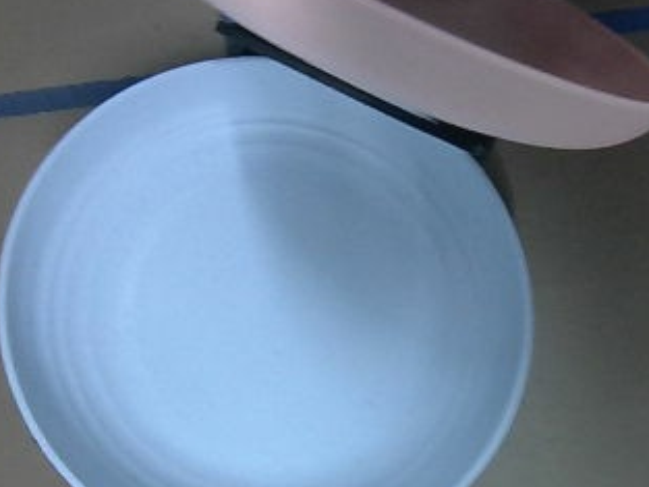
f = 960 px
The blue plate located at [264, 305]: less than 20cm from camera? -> no
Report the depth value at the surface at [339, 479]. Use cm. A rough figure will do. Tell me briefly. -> Depth: 42cm.
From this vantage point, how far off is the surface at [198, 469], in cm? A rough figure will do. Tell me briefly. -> 43cm from the camera.
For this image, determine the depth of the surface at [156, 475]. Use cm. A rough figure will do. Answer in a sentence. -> It's 42cm away.
